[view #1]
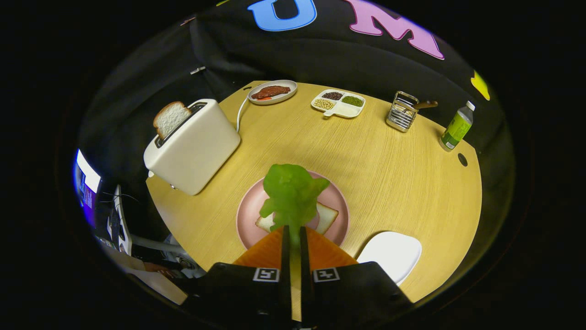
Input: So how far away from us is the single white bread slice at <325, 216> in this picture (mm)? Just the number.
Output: 226
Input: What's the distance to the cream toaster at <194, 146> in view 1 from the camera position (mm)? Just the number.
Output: 260
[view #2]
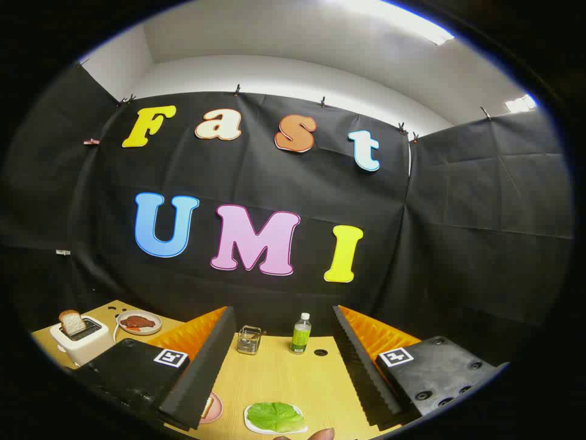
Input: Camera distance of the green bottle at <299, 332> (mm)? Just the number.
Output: 613
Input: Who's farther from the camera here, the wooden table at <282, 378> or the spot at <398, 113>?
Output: spot at <398, 113>
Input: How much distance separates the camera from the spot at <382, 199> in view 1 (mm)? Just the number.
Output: 264
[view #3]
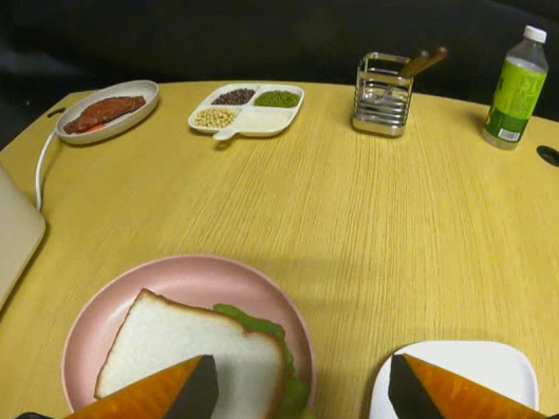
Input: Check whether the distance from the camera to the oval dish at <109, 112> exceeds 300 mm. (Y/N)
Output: Y
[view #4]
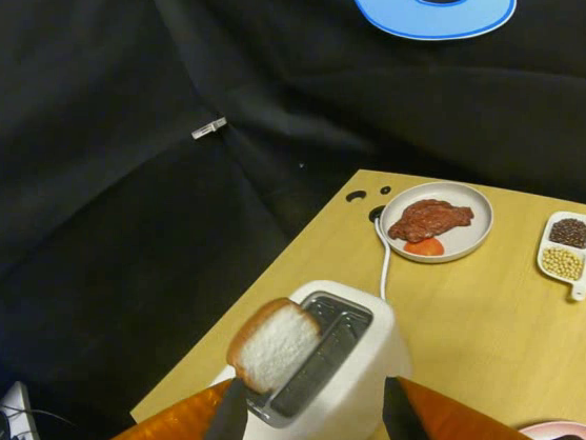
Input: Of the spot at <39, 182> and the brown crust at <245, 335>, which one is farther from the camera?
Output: spot at <39, 182>
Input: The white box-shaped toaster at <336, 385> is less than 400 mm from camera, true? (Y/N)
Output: Y
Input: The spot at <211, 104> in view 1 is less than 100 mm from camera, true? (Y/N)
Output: N
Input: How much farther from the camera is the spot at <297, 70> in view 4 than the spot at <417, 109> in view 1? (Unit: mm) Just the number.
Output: 490
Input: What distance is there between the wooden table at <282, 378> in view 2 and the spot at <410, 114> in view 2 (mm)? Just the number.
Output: 1977
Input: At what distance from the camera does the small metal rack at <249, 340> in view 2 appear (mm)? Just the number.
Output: 577
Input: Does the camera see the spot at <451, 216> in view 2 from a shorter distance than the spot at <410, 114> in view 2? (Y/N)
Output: Y
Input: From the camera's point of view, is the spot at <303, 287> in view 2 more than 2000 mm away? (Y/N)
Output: N
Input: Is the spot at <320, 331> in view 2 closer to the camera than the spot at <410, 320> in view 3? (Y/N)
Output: N
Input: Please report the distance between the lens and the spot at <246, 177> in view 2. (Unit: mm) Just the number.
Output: 866
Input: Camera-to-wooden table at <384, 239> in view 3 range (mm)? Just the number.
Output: 319
